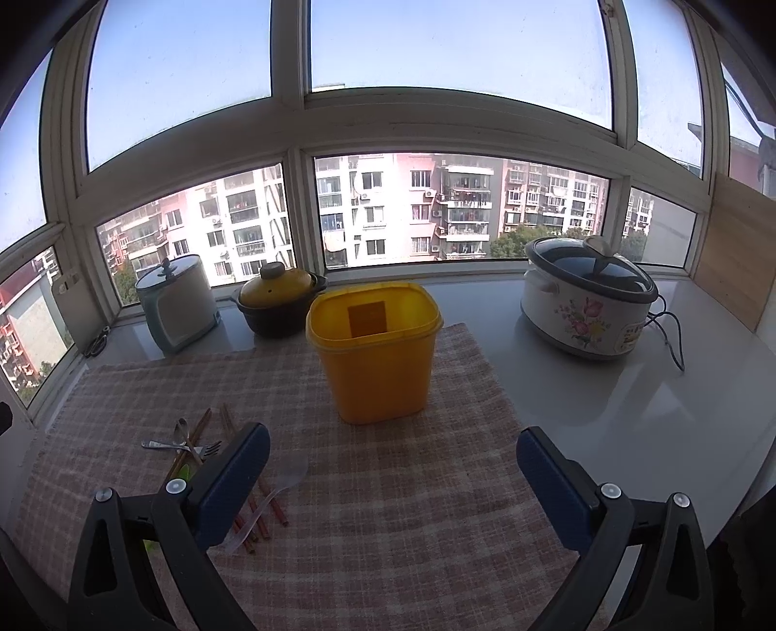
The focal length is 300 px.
Not the length, the width: how wide is the empty yellow container?
Answer: Roughly 4.8 in
Let me know the depth of the utensils.
Answer: Roughly 12.9 in
What depth would a depth sensor at the camera report for the flowered rice cooker?
Answer: Roughly 14.9 in
Estimate the actual length of the empty yellow container.
Answer: Roughly 6.8 in
